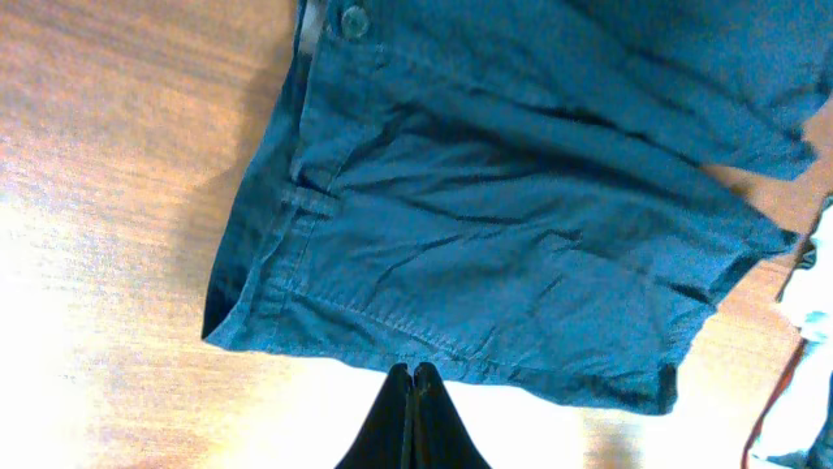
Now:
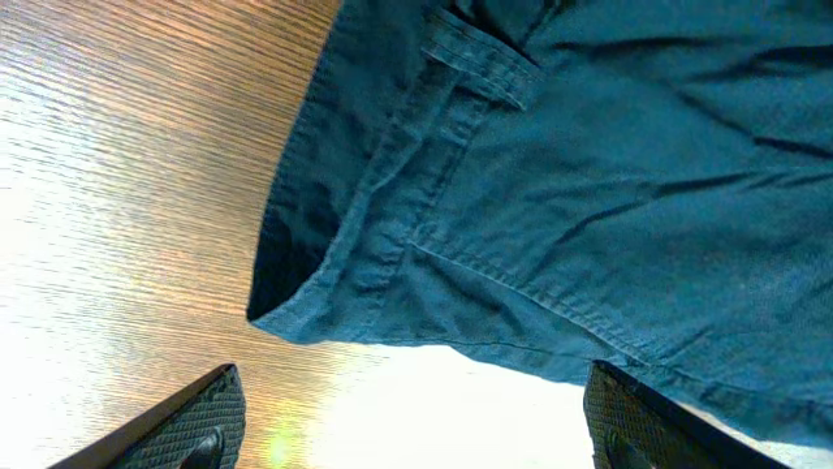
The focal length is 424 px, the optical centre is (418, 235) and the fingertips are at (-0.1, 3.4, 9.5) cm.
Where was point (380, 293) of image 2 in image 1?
[275, 318]
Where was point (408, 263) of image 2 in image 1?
[290, 301]
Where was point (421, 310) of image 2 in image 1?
[303, 329]
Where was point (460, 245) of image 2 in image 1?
[319, 288]
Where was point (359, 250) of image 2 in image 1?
[260, 295]
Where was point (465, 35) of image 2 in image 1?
[296, 190]
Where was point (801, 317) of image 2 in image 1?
[542, 312]
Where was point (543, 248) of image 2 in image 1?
[369, 286]
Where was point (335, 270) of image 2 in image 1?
[246, 302]
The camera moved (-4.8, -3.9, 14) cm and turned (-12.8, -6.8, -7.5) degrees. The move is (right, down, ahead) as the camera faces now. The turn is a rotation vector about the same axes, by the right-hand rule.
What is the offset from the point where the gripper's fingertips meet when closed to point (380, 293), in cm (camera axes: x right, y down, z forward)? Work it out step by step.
Same point in image 1: (275, 318)
Lens distortion: small
Corrected for the turn = (275, 318) rotated by (12.8, 6.8, 7.5) degrees = (328, 206)
Disparity in y = 206 - 293 = -87 px
Pixels from centre = 206 - 235 = -29 px
Depth = (focal length × move down - pixels from centre × move ahead) / disparity = (424 × (-3.9) - (-29) × 14) / (-87) = (-1653.6 - (-406)) / (-87) = -1247.6 / (-87) = 14.3 cm
Right of the camera = (x - centre x) × depth / focal length = (380 - 418) × 14.3 / 424 = -1.3 cm
Down from the camera = (y - centre y) × depth / focal length = (293 - 235) × 14.3 / 424 = 2.0 cm
Offset = (right, down, depth) - fingertips = (-1.3, 2.0, 14.3) - (-0.1, 3.4, 9.5) = (-1.2, -1.4, 4.8) cm
Would the fingertips close on that exact spot? no
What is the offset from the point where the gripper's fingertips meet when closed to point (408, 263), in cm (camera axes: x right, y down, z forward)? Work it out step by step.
Same point in image 1: (290, 301)
Lens distortion: small
Corrected for the turn = (290, 301) rotated by (12.8, 6.8, 7.5) degrees = (343, 192)
Disparity in y = 192 - 263 = -71 px
Pixels from centre = 192 - 235 = -43 px
Depth = (focal length × move down - pixels from centre × move ahead) / disparity = (424 × (-3.9) - (-43) × 14) / (-71) = (-1653.6 - (-602)) / (-71) = -1051.6 / (-71) = 14.8 cm
Right of the camera = (x - centre x) × depth / focal length = (408 - 418) × 14.8 / 424 = -0.3 cm
Down from the camera = (y - centre y) × depth / focal length = (263 - 235) × 14.8 / 424 = 1.0 cm
Offset = (right, down, depth) - fingertips = (-0.3, 1.0, 14.8) - (-0.1, 3.4, 9.5) = (-0.2, -2.4, 5.3) cm
Would the fingertips close on that exact spot? no
